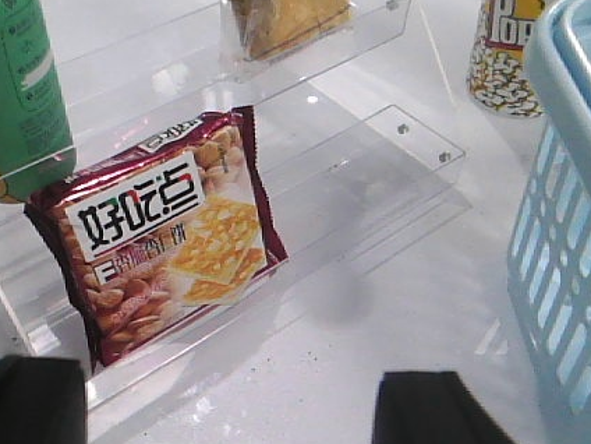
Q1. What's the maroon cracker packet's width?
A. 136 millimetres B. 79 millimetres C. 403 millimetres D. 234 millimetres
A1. A

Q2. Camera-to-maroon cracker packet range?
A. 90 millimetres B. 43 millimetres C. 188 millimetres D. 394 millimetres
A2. D

